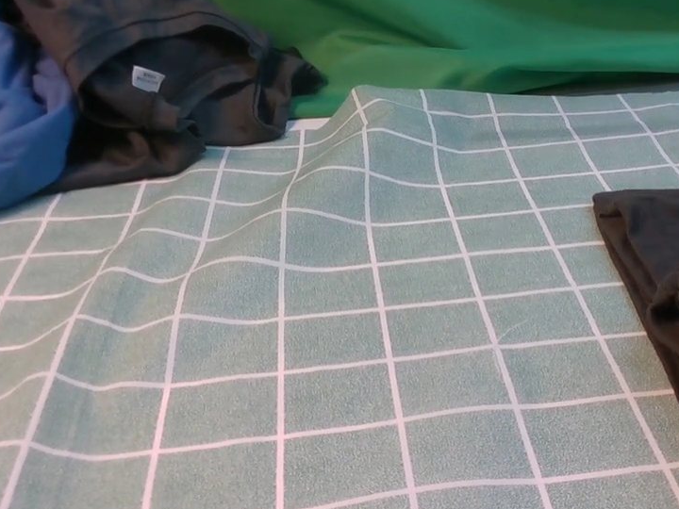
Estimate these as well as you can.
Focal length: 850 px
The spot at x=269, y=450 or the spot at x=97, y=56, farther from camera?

The spot at x=97, y=56 lies farther out.

